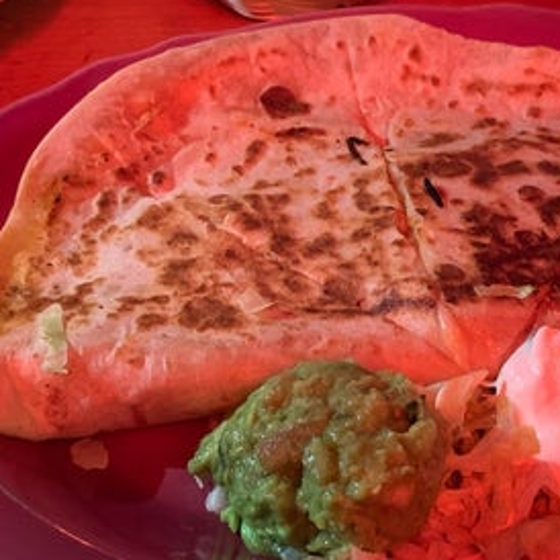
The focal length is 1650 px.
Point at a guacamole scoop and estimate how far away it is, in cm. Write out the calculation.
Pixel: (325, 462)
Endpoints: (193, 473), (446, 442)
Size in pixels = sqrt((446 - 193)**2 + (473 - 442)**2) = 255 px
Real size ~ 6.2 cm
Depth = focal length * real size / size in pixels = 1650 * 6.2 / 255 = 40.1 cm
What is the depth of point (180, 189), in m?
0.47
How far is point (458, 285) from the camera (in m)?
0.44
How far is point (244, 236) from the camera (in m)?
0.46
